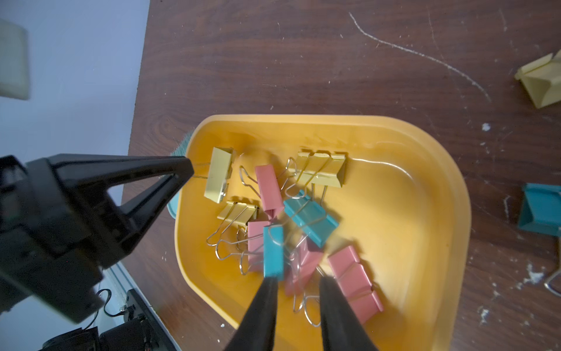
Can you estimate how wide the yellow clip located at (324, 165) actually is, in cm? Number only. 3.0
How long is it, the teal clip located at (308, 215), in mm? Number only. 50
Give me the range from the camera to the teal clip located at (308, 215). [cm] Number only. 18.8
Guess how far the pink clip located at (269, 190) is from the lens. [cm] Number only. 21.5
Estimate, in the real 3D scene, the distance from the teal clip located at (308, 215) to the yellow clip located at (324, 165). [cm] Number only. 4.7
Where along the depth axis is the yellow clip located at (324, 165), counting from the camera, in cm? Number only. 18.7
